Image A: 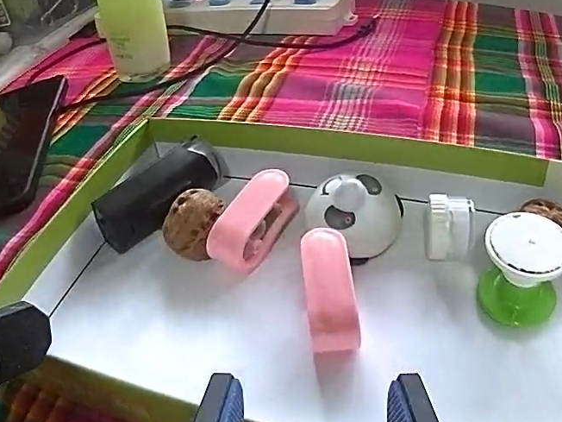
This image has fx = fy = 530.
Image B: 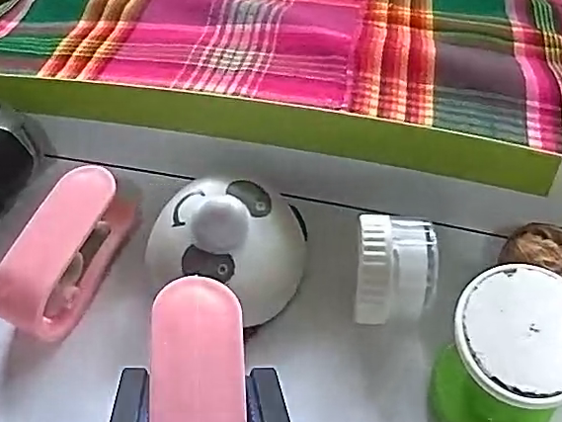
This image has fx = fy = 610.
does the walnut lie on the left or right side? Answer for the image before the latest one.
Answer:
Left.
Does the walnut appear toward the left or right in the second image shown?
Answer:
Right.
